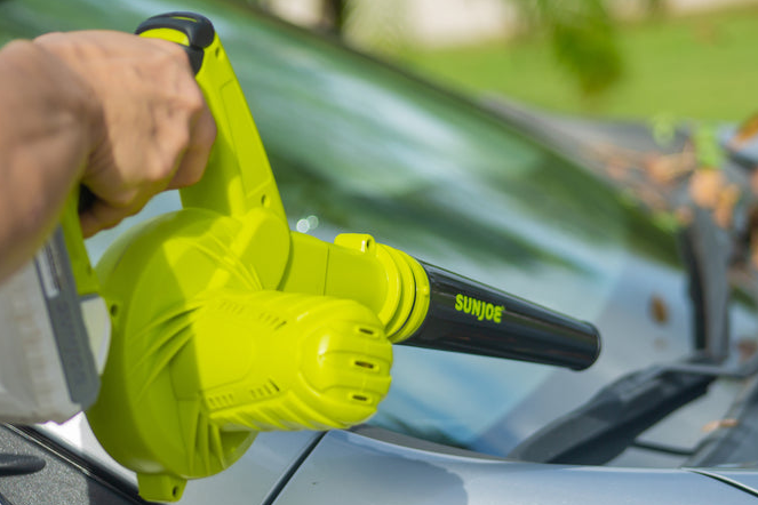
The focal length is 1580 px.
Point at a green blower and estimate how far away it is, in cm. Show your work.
Location: (268, 310)
Endpoints: (85, 278), (597, 333)
Span in pixels = sqrt((597 - 85)**2 + (333 - 278)**2) = 515 px
True span ~ 36.7 cm
Depth = focal length * true span / span in pixels = 1580 * 36.7 / 515 = 112.6 cm
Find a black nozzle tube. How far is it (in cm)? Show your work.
Location: (500, 325)
Endpoints: (429, 309), (598, 350)
Span in pixels = sqrt((598 - 429)**2 + (350 - 309)**2) = 174 px
True span ~ 14.5 cm
Depth = focal length * true span / span in pixels = 1580 * 14.5 / 174 = 131.7 cm
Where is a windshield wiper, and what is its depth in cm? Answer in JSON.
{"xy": [669, 379], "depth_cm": 156.4}
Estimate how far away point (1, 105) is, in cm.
98.3
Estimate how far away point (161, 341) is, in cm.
111.1
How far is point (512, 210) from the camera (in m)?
1.882
